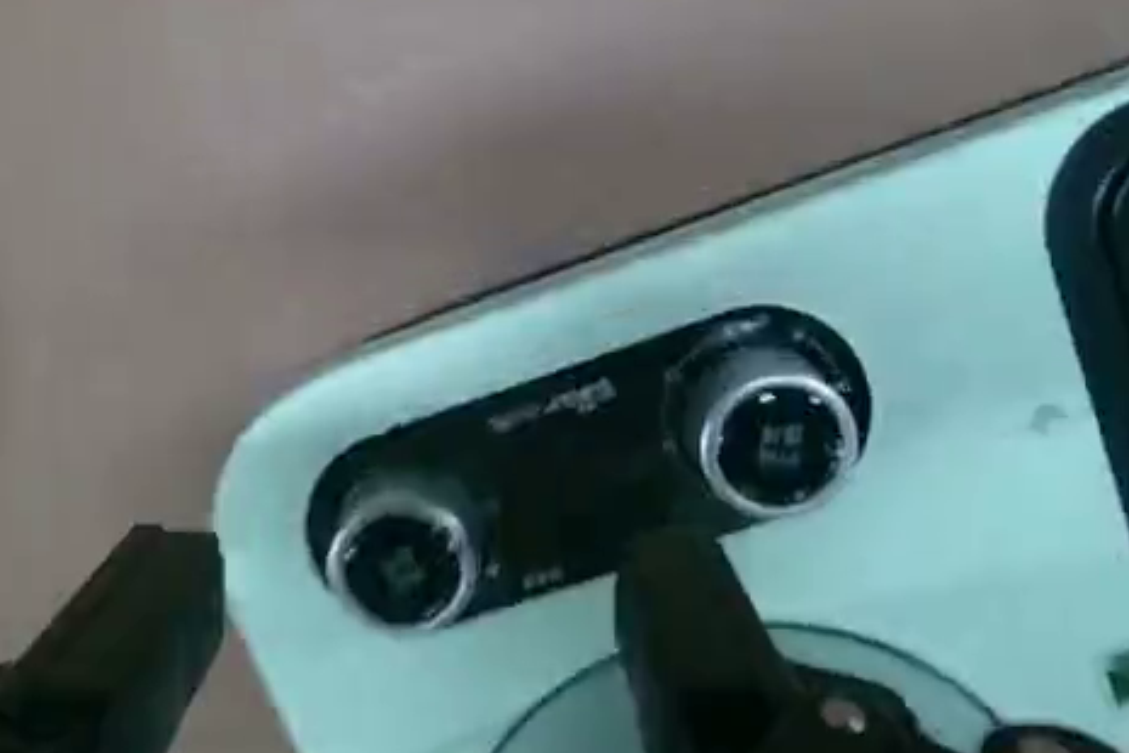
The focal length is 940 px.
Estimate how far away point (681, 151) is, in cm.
25.6
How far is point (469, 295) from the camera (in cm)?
26.5
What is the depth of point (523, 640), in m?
0.22
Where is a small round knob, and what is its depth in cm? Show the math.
Pixel: (773, 436)
Edges: (717, 363), (819, 499)
Apparent span = sqrt((819 - 717)**2 + (499 - 363)**2) = 170 px
Physical span ~ 3.4 cm
Depth = focal length * physical span / apparent span = 940 * 3.4 / 170 = 18.8 cm
